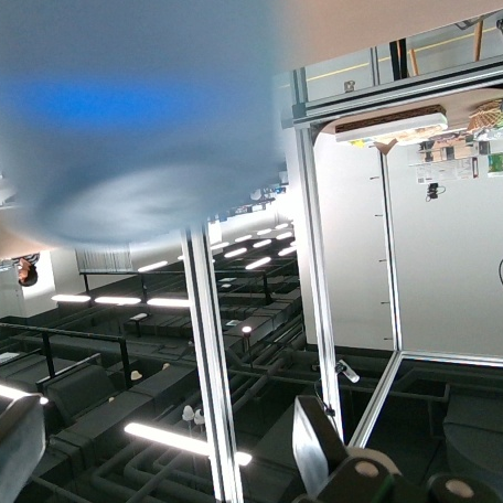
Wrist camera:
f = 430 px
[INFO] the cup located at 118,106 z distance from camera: 5.2 in
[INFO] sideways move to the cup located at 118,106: left by 0.6 in
